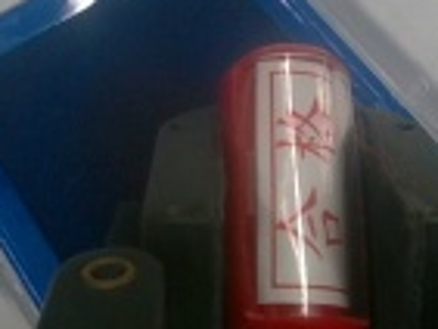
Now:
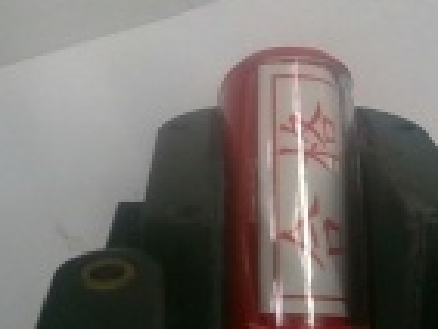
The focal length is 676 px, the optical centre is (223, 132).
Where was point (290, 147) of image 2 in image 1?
moved
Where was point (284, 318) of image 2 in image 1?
moved
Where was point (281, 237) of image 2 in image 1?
moved
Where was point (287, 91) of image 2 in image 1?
moved
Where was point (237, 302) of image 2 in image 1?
on the gripper
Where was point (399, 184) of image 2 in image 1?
on the gripper
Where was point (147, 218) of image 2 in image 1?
on the gripper
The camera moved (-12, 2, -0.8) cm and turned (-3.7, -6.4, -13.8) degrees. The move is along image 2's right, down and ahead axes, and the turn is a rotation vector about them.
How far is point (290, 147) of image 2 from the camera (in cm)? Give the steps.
In image 1: it moved, so can't triangulate
Depth by eye ≈ 9.2 cm
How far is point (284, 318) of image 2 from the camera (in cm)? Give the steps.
In image 1: it moved, so can't triangulate
Depth by eye ≈ 8.3 cm
